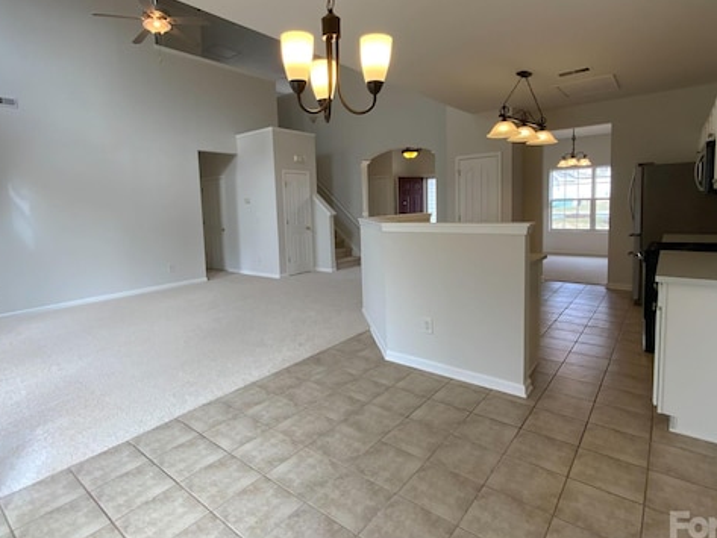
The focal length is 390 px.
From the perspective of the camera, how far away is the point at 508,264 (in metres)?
2.64

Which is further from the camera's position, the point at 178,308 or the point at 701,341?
the point at 178,308

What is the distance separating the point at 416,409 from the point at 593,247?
8131 millimetres

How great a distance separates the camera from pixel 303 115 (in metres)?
8.94

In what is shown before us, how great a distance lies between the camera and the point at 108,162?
218 inches

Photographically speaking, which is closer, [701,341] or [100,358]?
[701,341]

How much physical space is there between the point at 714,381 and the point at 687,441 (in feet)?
1.20

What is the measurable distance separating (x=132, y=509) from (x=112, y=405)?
1173 millimetres

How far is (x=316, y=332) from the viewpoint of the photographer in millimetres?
4118

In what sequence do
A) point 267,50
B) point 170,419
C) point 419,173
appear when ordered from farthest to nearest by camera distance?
point 419,173, point 267,50, point 170,419

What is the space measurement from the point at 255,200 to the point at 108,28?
342cm

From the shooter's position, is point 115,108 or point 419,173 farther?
point 419,173

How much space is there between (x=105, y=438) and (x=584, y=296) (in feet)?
18.0

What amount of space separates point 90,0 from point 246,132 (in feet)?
9.61

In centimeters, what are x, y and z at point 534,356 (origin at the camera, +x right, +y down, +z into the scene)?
(133, 65, 310)

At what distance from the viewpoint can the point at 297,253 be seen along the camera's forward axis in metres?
7.39

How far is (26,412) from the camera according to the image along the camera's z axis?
2.65 meters

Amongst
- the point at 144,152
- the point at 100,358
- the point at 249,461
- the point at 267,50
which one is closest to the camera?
the point at 249,461

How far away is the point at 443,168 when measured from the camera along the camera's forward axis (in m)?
7.27

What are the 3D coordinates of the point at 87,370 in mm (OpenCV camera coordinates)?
(-2333, 853, 3306)

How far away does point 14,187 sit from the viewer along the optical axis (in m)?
4.75

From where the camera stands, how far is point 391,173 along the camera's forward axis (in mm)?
9976

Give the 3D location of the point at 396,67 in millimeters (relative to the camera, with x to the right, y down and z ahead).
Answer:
(377, -2075, 3828)
